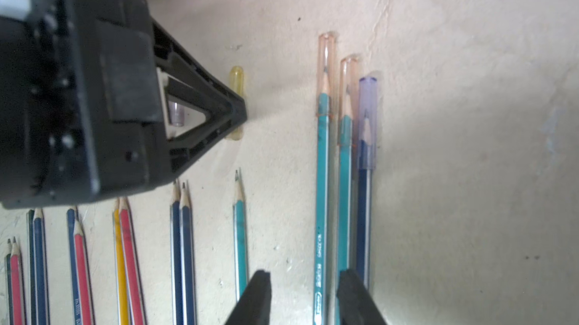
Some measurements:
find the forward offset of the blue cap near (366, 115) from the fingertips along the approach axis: Roughly 7 centimetres.
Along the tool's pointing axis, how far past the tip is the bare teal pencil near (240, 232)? 6 centimetres or so.
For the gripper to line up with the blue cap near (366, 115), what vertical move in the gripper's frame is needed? Just 4 centimetres up.
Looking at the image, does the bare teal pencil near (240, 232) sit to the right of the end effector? No.
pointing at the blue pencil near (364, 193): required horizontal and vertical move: Translate 3 centimetres to the right and 0 centimetres up.
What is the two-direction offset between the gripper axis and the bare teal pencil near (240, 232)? The sideways and vertical offset from the gripper's axis to the bare teal pencil near (240, 232) is 4 centimetres to the left and 3 centimetres down.
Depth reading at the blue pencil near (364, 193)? 14 centimetres, roughly.
